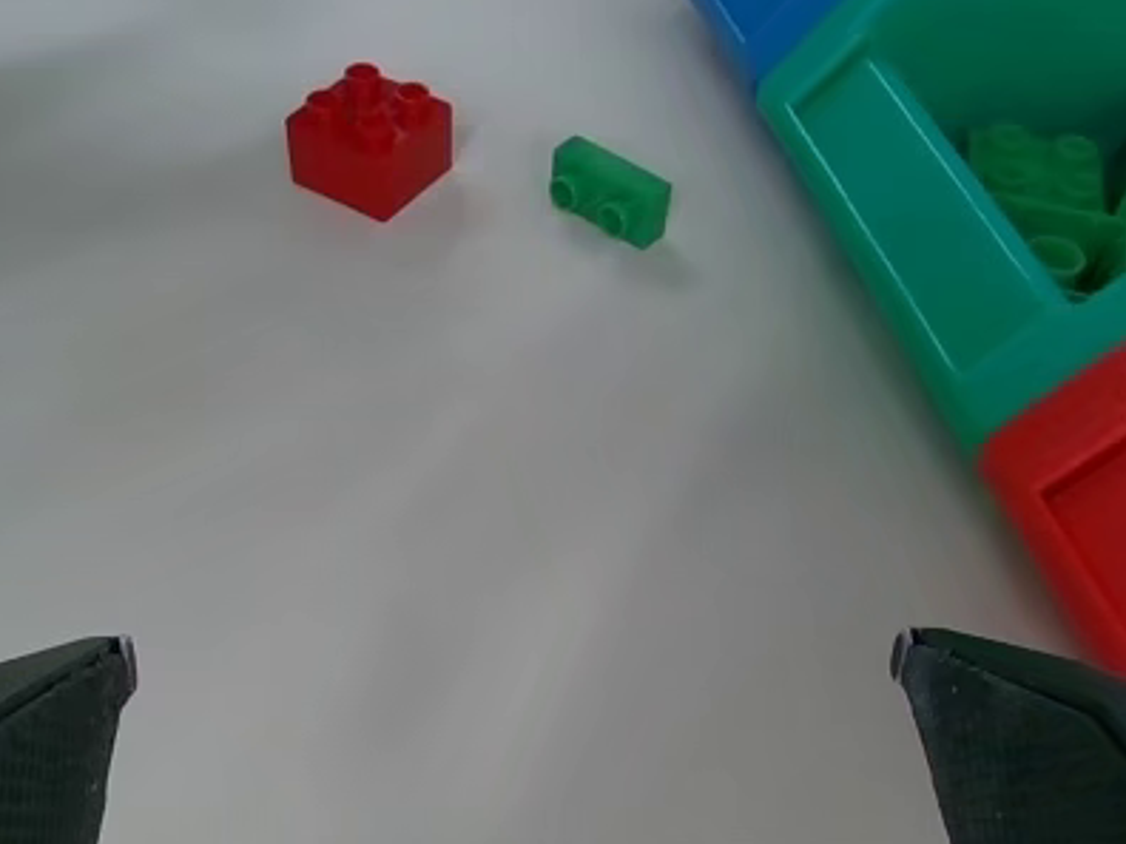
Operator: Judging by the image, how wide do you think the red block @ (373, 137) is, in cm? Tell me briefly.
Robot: Side to side, the width of the red block @ (373, 137) is about 4.1cm.
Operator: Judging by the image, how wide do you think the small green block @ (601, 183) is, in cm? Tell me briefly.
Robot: Side to side, the width of the small green block @ (601, 183) is about 1.7cm.
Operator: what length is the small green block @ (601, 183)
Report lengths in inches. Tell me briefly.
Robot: From one end to the other, the small green block @ (601, 183) is roughly 1.3in.
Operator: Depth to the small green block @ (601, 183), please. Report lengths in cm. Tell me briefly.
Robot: The z-distance from the camera to the small green block @ (601, 183) is 28.3cm.
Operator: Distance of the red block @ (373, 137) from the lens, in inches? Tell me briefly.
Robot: The red block @ (373, 137) lies at roughly 11.0in from the camera.
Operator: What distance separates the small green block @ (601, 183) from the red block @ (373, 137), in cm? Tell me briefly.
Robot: Straight-line distance, the small green block @ (601, 183) to the red block @ (373, 137): 5.8cm.
